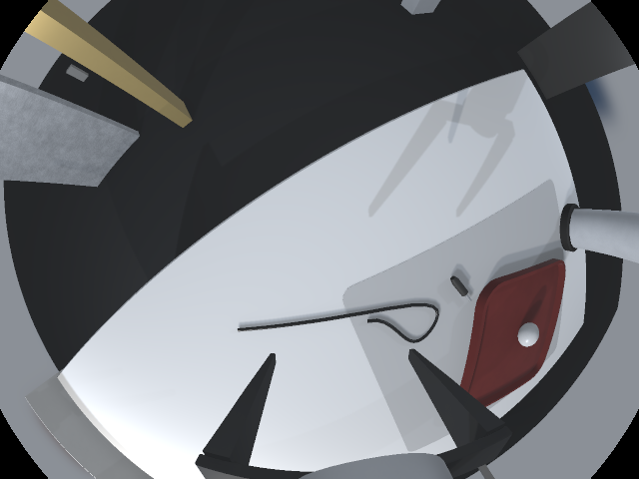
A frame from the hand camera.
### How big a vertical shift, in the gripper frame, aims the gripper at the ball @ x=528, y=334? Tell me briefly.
I'd say 67 mm down.

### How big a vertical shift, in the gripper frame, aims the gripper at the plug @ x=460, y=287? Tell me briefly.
I'd say 23 mm up.

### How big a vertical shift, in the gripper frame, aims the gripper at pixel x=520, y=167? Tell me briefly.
I'd say 186 mm up.

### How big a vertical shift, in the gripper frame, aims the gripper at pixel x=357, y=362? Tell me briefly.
I'd say 71 mm down.

